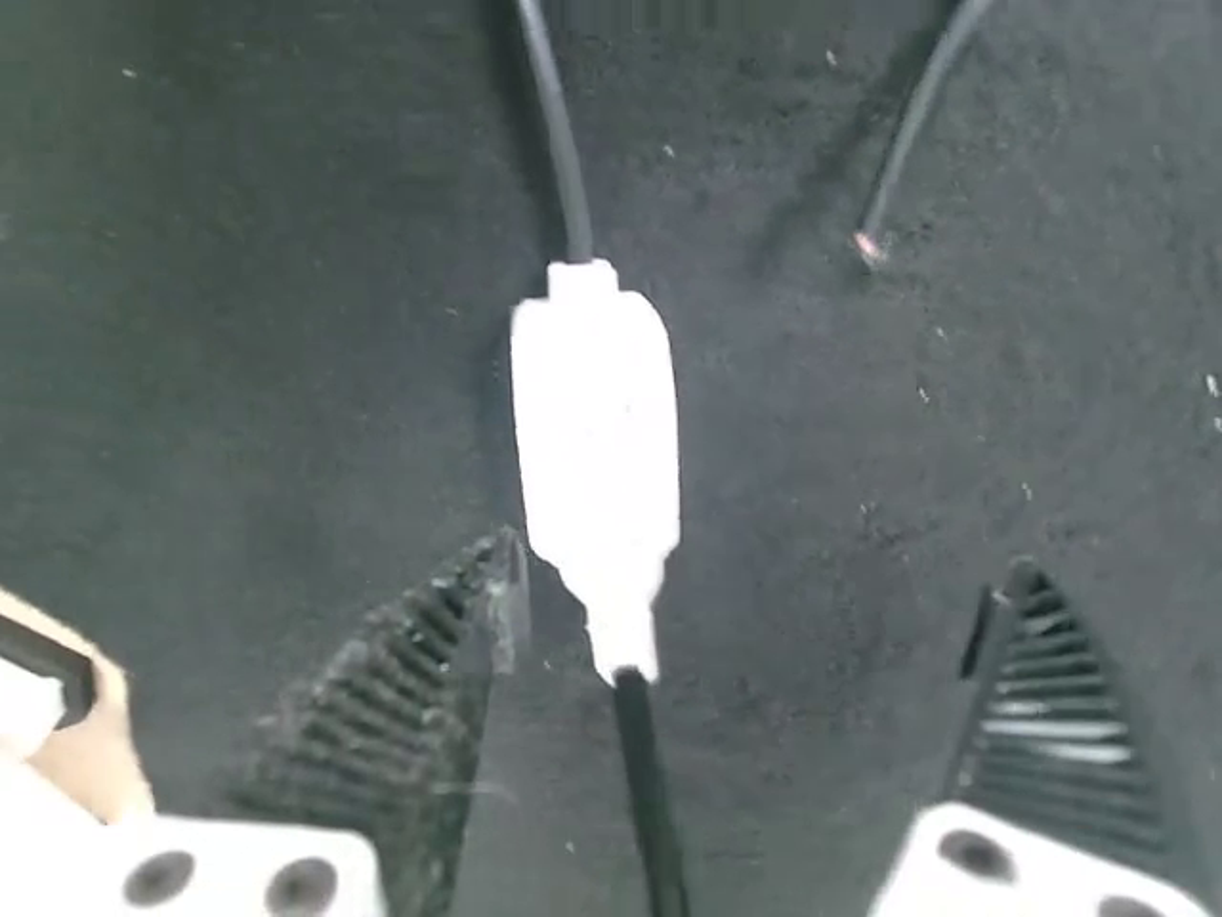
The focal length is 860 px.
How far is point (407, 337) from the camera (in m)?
0.172
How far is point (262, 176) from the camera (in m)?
0.158
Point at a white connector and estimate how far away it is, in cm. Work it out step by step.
Pixel: (596, 415)
Edge pixels: (521, 478), (677, 465)
Apparent size = sqrt((677 - 521)^2 + (478 - 465)^2) = 157 px
Physical size: about 3.1 cm
Depth = focal length * physical size / apparent size = 860 * 3.1 / 157 = 17.0 cm
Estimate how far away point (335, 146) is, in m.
0.157
